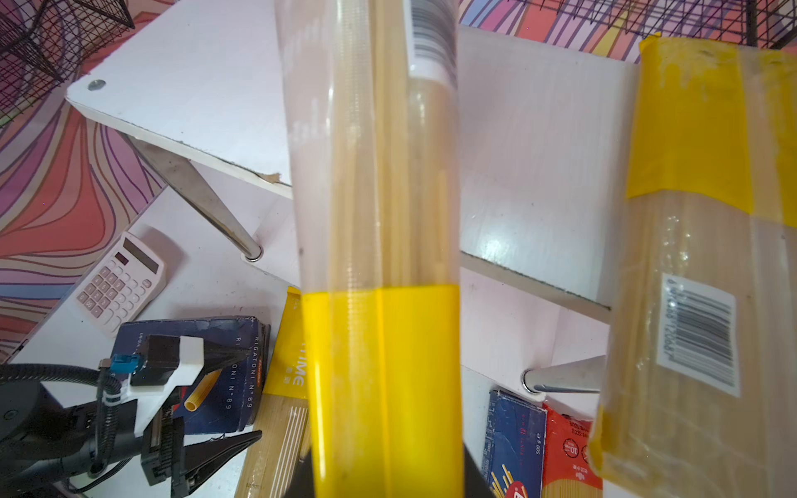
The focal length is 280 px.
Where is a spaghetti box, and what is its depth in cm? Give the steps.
Position in the image: (516, 419)
Opposite edges: (485, 442), (544, 447)
Span in pixels = √((544 - 485)² + (447 - 442)²) = 59 px
True span ≈ 7.8 cm
Distance from the camera = focal length · true span / span in pixels = 280 · 7.8 / 59 = 37.0 cm
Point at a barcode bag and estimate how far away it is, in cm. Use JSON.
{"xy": [693, 429], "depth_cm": 9.6}
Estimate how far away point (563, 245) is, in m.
0.153
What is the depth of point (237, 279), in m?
0.518
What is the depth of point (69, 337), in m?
0.481
